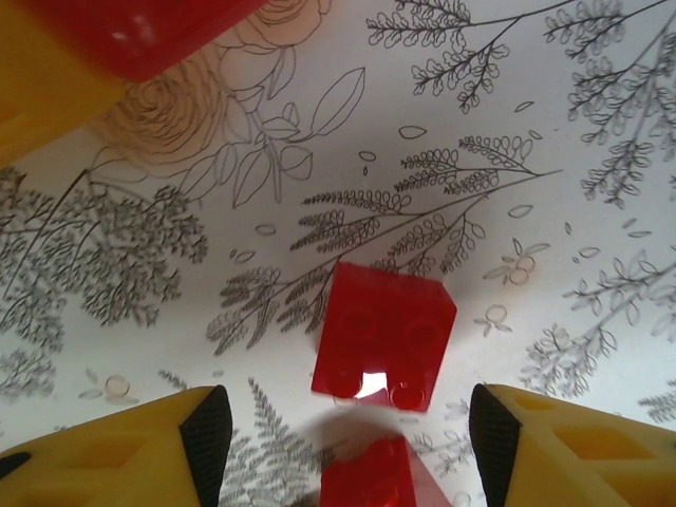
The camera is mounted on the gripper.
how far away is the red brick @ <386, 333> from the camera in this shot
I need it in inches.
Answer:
approximately 4.0 inches
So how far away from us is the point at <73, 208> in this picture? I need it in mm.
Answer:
approximately 116 millimetres
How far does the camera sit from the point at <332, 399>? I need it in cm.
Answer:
approximately 13.0 centimetres
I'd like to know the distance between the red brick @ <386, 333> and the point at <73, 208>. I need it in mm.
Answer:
approximately 94 millimetres
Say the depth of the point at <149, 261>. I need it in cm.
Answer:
approximately 11.9 centimetres
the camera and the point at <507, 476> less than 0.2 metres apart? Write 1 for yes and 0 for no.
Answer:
1
